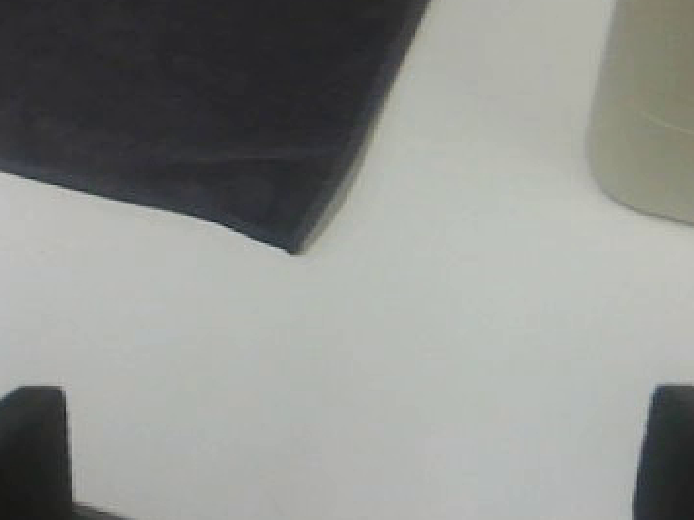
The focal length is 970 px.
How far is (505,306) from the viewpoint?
1.271ft

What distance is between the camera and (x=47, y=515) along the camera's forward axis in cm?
11.3

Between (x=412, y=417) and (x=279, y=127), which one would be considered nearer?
(x=412, y=417)

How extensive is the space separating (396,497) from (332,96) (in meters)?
0.185

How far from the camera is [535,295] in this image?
0.390 metres

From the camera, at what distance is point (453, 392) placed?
0.370 metres

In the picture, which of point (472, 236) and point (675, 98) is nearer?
point (675, 98)

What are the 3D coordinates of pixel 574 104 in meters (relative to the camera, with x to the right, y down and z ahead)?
(0.103, -0.071, 0.438)

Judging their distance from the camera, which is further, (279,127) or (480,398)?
(279,127)

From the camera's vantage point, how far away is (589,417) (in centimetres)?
36.4

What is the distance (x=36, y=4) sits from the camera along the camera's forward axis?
1.549 ft

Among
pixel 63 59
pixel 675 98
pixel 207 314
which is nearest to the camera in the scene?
pixel 675 98

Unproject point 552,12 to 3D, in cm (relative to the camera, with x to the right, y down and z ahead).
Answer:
(10.0, -12.0, 46.6)

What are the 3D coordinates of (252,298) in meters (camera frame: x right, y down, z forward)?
(-0.038, 0.015, 0.391)

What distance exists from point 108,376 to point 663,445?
293 millimetres

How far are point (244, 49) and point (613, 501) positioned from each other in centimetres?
25.6

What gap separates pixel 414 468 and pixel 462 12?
22.7cm

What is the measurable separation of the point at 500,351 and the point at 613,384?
43 millimetres

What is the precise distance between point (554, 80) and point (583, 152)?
0.042 m

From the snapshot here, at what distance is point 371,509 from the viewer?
0.349 m

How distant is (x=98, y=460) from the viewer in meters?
0.360

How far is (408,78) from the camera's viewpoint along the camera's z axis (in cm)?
44.7

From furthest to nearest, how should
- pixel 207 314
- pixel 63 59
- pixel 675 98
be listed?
1. pixel 63 59
2. pixel 207 314
3. pixel 675 98
